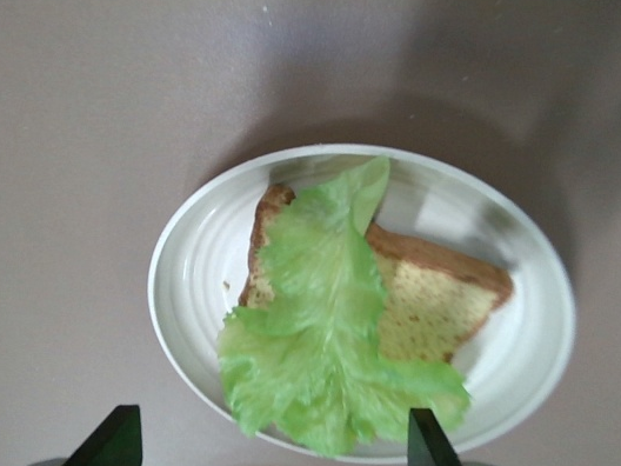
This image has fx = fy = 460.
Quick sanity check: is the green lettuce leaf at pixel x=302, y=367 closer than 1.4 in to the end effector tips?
No
